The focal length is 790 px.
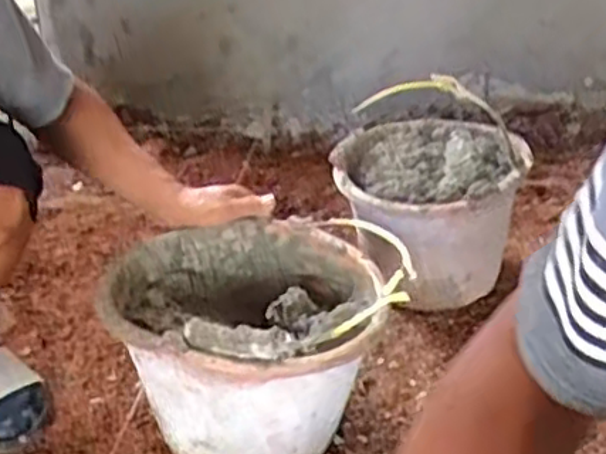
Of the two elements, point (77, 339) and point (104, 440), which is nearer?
point (104, 440)

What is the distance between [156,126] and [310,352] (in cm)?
114.9

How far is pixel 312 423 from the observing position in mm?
762

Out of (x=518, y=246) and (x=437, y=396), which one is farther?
(x=518, y=246)

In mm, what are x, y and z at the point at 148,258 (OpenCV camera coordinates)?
(-168, 35, 852)

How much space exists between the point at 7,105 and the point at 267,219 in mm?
294

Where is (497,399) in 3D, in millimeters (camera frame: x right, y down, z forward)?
(110, 97, 446)

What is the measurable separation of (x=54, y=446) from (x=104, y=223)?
0.543 meters

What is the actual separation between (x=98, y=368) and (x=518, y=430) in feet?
2.097

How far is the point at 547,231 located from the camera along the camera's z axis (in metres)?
1.233

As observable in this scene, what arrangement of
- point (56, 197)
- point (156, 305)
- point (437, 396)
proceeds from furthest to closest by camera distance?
point (56, 197)
point (156, 305)
point (437, 396)

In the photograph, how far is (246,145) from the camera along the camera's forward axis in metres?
1.686

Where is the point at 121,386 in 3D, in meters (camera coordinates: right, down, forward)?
(-0.215, 0.189, 0.925)

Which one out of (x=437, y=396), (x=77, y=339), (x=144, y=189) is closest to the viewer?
(x=437, y=396)

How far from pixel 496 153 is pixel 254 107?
2.642 feet

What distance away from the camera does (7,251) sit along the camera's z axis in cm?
76.5

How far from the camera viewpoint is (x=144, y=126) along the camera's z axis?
1703 millimetres

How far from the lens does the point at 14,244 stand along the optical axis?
2.517 ft

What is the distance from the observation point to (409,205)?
0.961 meters

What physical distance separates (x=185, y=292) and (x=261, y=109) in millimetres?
950

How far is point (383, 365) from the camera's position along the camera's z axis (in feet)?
3.138

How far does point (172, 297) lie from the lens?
2.738 ft

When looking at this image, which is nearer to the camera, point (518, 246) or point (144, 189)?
point (144, 189)
